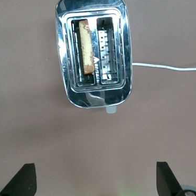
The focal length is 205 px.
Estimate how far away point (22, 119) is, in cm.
63.6
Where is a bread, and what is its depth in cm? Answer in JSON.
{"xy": [87, 47], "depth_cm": 43.1}
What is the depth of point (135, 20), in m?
0.597
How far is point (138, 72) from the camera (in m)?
0.629
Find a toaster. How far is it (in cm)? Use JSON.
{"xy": [93, 93], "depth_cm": 45.2}
